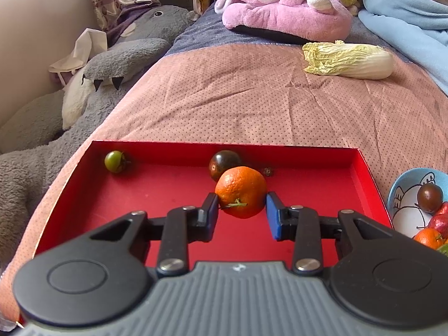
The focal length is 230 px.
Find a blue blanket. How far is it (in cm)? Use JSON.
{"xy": [425, 39], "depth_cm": 47.2}
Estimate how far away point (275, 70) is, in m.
0.454
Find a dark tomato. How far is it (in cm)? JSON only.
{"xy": [223, 161], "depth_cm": 23.6}
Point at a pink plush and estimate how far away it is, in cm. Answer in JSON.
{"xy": [284, 14], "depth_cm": 51.2}
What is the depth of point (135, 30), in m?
1.020
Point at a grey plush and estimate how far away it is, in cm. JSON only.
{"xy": [49, 136], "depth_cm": 66.1}
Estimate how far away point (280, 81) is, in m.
0.420
